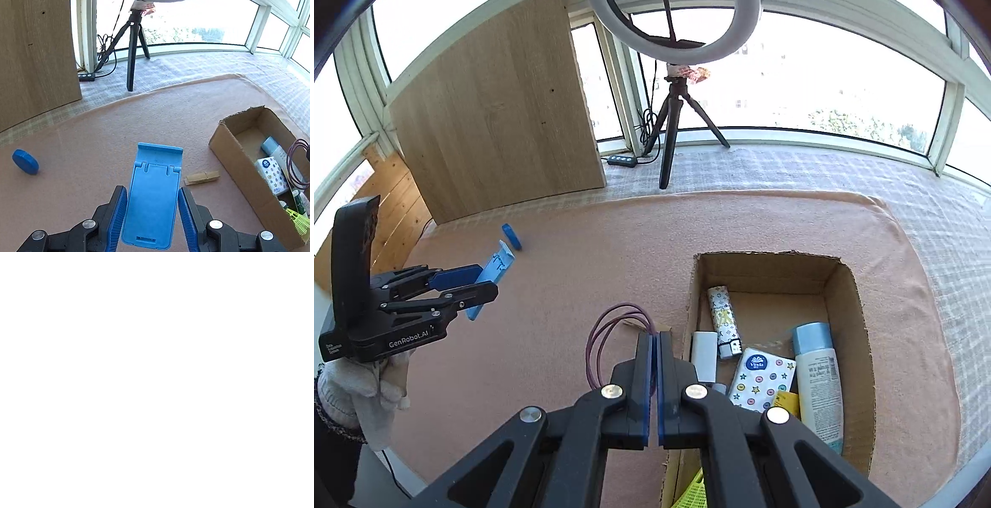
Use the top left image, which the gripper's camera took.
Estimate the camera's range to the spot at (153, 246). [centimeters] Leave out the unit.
9.8
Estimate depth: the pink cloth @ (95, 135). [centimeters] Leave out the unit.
30.0
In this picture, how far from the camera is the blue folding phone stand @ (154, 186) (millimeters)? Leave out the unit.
119
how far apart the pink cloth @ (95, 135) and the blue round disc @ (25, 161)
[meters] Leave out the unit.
0.132
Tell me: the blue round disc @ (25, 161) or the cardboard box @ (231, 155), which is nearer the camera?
blue round disc
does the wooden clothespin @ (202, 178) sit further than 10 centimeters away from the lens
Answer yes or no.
Yes
